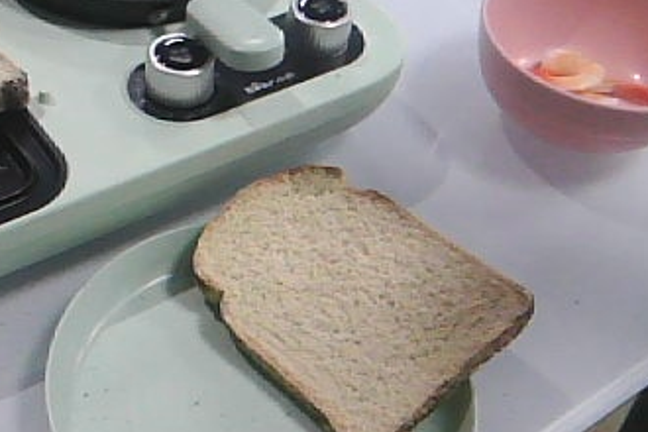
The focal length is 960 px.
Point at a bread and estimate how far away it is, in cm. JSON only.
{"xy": [366, 313], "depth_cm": 43.9}
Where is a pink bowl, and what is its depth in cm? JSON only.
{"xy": [631, 22], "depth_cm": 57.1}
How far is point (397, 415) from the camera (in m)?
0.412
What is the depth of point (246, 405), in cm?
43.1
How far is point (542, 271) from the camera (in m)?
0.496
